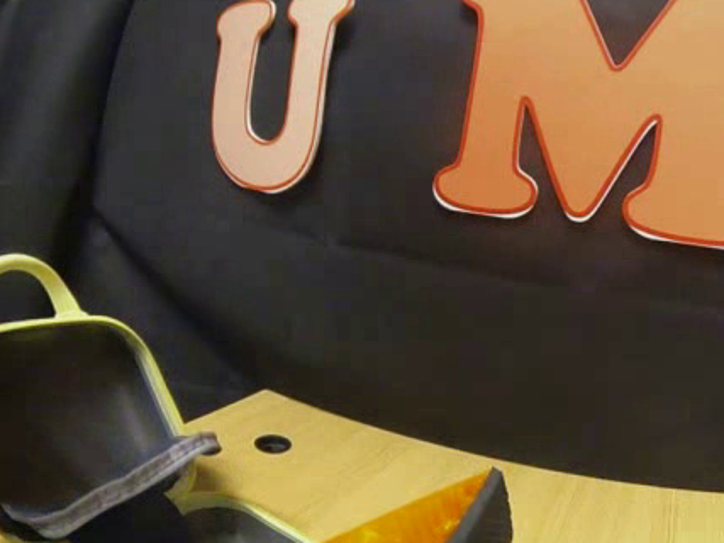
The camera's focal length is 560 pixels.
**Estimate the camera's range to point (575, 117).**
46.4 cm

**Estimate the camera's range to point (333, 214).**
66.2 cm

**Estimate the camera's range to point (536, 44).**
47.1 cm

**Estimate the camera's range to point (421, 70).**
55.6 cm

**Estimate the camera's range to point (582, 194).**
47.8 cm

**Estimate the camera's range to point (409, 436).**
72.3 cm

